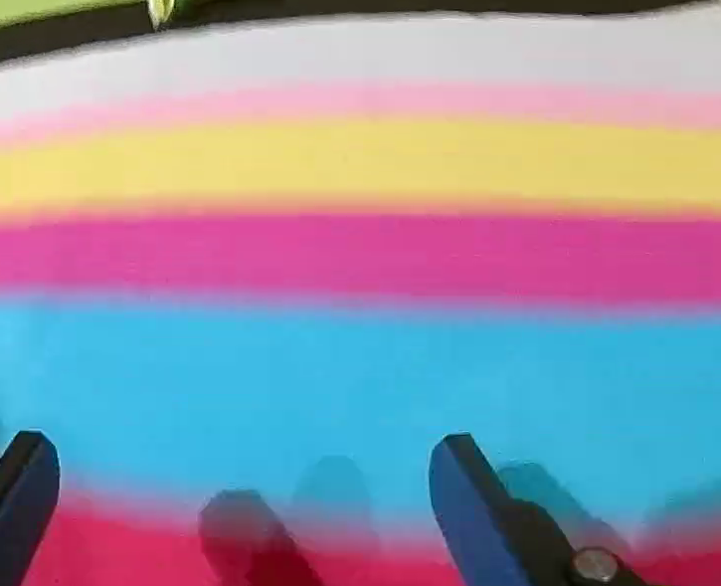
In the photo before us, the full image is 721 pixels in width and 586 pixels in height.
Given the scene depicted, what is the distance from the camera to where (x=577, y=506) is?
14.2 cm

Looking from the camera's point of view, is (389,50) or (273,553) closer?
(273,553)

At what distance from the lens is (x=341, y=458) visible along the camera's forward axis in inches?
6.13

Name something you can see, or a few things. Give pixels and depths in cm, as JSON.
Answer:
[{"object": "striped cloth", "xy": [335, 180], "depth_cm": 21.5}]

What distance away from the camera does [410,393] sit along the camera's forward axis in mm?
165

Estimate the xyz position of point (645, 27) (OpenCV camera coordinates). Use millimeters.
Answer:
(144, -125, 255)

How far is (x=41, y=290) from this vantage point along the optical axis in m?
0.196

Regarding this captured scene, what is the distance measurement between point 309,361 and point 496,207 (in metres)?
0.082

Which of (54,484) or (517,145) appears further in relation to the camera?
(517,145)

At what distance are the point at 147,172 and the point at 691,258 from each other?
0.203 metres

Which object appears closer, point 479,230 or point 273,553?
point 273,553

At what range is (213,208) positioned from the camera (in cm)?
21.2

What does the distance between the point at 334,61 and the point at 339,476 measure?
185 millimetres

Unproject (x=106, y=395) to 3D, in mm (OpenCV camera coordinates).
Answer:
(-75, 31, 171)

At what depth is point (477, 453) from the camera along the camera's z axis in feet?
0.371

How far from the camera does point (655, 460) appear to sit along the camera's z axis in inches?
5.78

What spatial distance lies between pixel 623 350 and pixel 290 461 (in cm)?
9.9

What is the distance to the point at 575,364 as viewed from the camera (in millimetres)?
165
